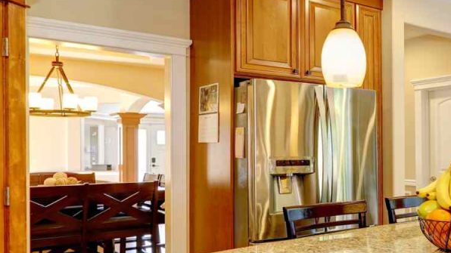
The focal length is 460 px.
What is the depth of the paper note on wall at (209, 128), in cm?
313.7
